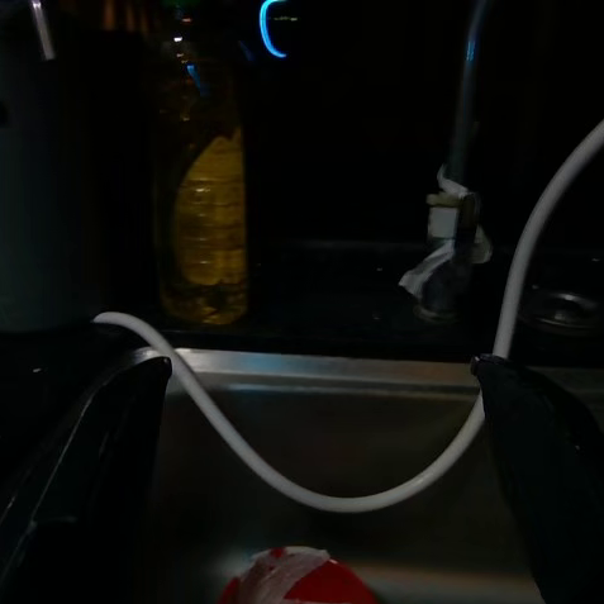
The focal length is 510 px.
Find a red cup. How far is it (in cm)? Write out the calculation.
Pixel: (300, 584)
Opposite edges: (232, 577), (360, 577)
Size in pixels = 360 - 232 = 128 px
True size ≈ 10.0 cm
Distance = focal length * true size / size in pixels = 510 * 10.0 / 128 = 39.8 cm
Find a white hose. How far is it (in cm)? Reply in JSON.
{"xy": [319, 500], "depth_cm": 38.3}
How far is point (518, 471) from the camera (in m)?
0.087
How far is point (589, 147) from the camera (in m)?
0.293
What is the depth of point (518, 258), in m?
0.350
